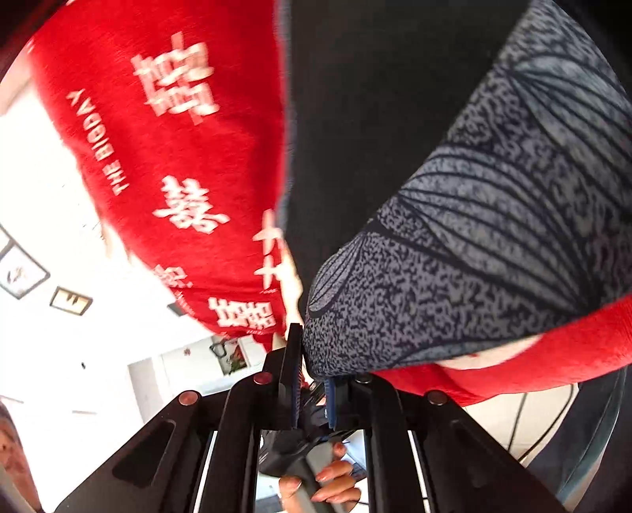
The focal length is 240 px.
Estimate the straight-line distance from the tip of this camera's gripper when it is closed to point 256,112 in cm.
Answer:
40.6

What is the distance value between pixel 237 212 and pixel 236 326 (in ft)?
3.215

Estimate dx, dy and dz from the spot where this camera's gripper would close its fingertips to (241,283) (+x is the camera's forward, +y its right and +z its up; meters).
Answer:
(0.807, -0.275, -0.031)

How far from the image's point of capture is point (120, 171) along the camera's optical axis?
419 millimetres

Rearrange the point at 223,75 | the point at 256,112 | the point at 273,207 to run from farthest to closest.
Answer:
1. the point at 273,207
2. the point at 256,112
3. the point at 223,75

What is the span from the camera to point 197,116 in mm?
345

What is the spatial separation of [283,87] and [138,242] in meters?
0.619

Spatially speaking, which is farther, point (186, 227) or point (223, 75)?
point (186, 227)

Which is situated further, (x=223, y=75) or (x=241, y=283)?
(x=241, y=283)

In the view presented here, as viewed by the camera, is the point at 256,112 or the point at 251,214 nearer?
the point at 256,112

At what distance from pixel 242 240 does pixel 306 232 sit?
1.337 ft

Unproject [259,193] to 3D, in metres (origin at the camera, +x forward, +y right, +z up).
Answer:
(0.547, -0.120, 0.172)

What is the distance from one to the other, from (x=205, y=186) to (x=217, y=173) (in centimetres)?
5.2

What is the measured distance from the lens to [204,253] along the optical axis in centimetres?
73.8

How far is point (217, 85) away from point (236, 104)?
0.053 metres

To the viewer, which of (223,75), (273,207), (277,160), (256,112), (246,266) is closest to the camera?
(223,75)

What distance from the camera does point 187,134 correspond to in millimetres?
383

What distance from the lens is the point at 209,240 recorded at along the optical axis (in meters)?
0.686

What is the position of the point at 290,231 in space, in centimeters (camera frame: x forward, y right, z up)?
(43.0, -3.4, 6.2)

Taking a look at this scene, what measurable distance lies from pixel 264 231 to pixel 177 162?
31.4cm

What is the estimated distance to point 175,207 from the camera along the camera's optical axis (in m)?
0.553

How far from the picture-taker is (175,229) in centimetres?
61.9

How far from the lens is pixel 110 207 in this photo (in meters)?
0.484

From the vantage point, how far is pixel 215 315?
124.3 centimetres

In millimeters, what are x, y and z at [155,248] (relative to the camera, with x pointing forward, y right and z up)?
(668, -499, 59)

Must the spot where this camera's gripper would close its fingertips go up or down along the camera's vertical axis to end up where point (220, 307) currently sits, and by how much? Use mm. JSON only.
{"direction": "down", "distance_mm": 173}
